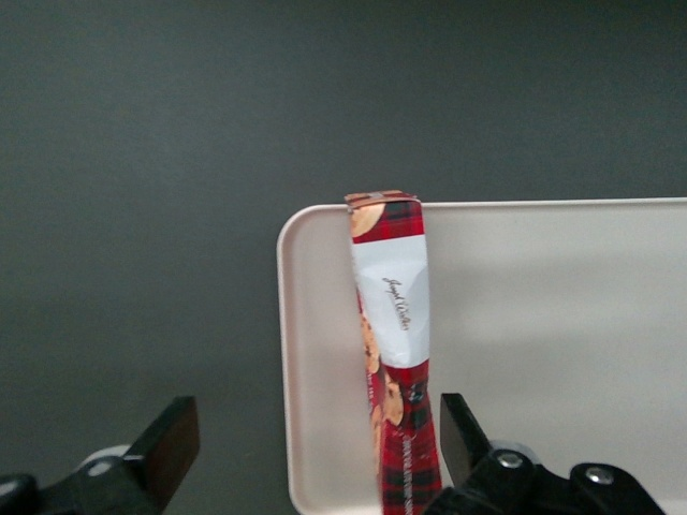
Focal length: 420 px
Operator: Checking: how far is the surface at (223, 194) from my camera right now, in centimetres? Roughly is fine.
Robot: Roughly 29 centimetres
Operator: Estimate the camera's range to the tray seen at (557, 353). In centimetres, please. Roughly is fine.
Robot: Roughly 30 centimetres
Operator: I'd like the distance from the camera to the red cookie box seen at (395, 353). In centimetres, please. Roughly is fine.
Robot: Roughly 22 centimetres
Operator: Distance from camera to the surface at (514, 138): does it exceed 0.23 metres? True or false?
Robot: True
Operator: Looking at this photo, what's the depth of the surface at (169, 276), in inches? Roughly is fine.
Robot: Roughly 11 inches
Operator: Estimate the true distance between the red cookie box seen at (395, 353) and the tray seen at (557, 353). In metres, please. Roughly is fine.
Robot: Roughly 0.16 metres
